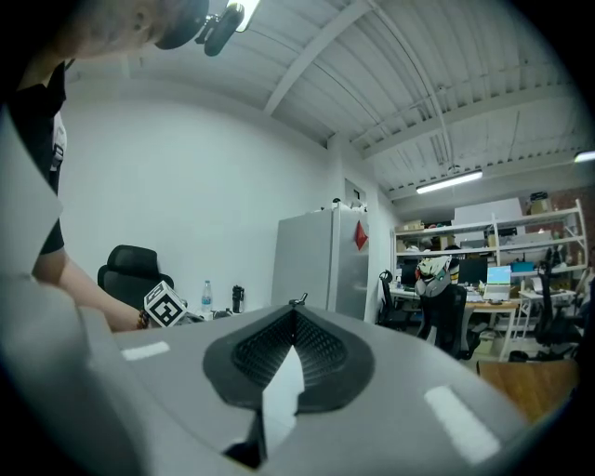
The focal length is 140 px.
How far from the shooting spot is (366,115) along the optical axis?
1302mm

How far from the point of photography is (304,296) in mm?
627

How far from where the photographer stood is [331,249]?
72.8cm

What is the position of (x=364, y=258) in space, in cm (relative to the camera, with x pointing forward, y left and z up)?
(94.7, -48.9, -16.5)

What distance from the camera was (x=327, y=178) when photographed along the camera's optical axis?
1651mm

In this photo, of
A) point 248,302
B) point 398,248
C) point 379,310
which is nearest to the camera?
point 248,302

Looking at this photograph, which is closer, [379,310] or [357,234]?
[357,234]

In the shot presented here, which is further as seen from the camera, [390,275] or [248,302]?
[390,275]

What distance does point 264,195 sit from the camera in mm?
1170

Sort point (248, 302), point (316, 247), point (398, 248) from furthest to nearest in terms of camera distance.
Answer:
point (398, 248), point (248, 302), point (316, 247)

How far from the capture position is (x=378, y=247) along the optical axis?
1835mm

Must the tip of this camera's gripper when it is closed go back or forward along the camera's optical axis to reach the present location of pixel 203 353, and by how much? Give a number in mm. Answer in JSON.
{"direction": "back", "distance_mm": 63}

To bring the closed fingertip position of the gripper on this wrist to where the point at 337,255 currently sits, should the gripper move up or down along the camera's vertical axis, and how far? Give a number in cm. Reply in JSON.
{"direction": "down", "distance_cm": 4.4}

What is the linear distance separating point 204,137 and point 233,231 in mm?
849

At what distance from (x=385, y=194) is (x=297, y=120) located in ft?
7.988

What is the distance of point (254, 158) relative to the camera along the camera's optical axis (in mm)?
1137

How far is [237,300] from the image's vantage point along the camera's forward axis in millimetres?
912

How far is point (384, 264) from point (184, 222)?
2880 mm

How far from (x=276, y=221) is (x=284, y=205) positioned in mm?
173

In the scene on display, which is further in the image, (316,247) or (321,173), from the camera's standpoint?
(321,173)

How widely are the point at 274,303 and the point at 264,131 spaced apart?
1598mm

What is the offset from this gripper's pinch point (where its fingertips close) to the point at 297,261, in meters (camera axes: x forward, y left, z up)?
(0.782, -0.013, -0.111)

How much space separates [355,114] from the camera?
4.345 ft

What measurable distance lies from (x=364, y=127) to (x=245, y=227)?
6.372 ft

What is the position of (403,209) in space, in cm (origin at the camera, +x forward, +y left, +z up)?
(287.8, -255.1, 63.9)

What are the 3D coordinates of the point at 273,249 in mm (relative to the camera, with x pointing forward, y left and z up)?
(1176, 198, -115)

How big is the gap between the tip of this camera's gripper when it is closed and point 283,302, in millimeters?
915
